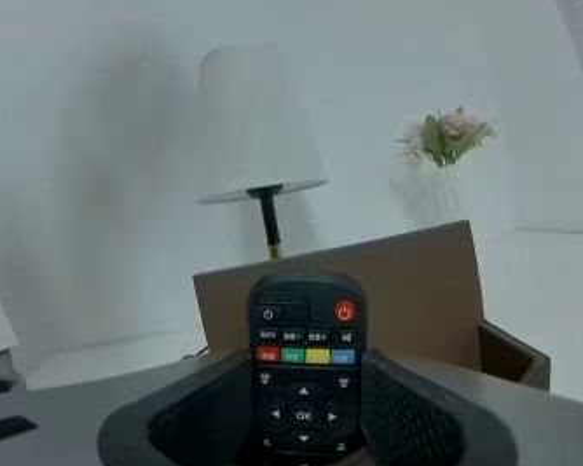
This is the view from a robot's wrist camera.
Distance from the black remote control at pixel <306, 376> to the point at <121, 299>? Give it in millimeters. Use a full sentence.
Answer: The distance from the point at <121, 299> to the black remote control at pixel <306, 376> is 481 mm.
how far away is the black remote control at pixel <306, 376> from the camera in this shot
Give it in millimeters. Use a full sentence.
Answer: From where the picture was taken, the black remote control at pixel <306, 376> is about 97 mm away.
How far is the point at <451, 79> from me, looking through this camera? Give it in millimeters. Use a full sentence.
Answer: Relative to the camera, the point at <451, 79> sits at a depth of 564 mm.
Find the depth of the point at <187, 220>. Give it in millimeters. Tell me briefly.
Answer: The camera depth at the point at <187, 220> is 465 mm.
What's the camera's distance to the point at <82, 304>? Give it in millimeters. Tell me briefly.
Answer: The camera depth at the point at <82, 304> is 428 mm.
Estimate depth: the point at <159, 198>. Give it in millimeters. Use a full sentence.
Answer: Relative to the camera, the point at <159, 198> sits at a depth of 452 mm.
